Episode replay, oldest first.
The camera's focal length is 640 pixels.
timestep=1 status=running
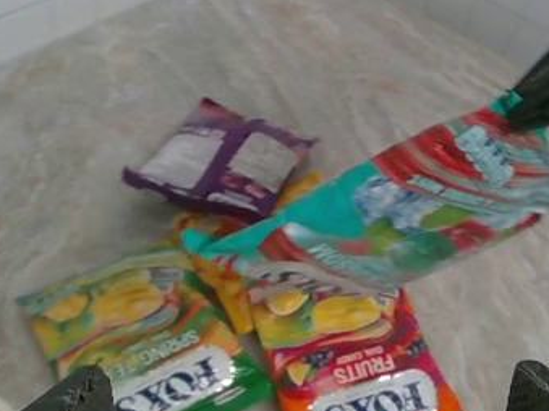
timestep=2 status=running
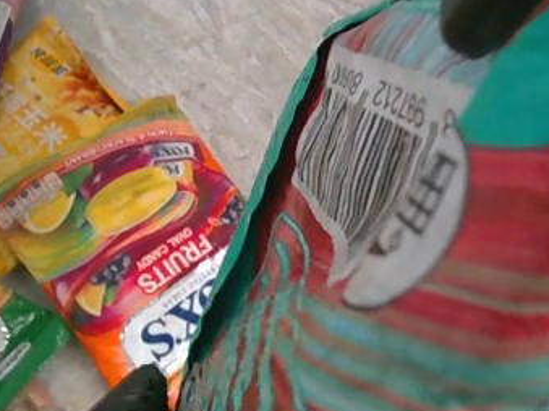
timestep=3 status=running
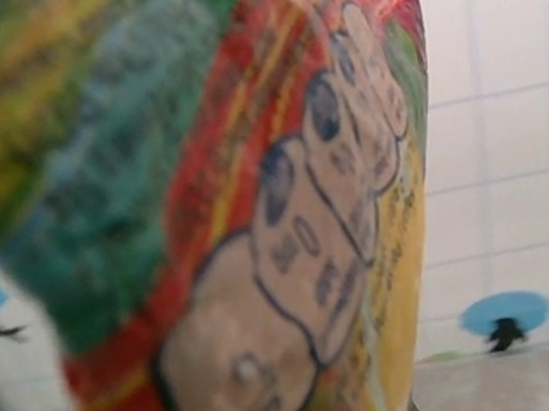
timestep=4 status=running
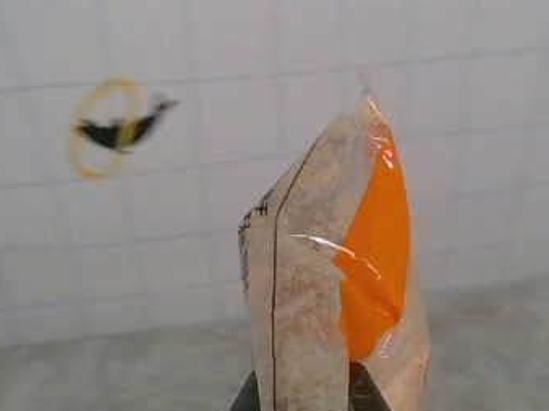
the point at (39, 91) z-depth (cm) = 56.7
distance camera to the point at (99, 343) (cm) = 69.8
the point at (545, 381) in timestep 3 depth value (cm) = 59.8
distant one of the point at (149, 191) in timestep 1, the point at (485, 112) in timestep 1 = point at (149, 191) in timestep 1
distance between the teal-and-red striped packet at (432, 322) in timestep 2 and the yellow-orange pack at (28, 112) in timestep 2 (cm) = 38.6
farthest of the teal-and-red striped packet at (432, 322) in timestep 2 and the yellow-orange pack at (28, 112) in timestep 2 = yellow-orange pack
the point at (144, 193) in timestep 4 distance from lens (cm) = 63.9
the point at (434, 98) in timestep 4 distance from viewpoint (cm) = 62.0
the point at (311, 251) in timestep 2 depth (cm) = 8.1
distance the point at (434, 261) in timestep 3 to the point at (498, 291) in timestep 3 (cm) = 7.7
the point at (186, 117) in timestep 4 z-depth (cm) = 59.9
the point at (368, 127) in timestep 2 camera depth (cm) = 7.5
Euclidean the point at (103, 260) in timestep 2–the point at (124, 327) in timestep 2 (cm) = 4.0
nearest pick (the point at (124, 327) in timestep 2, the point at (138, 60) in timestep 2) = point at (124, 327) in timestep 2
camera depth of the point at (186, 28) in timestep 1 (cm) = 77.2
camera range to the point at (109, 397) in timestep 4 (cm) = 63.6
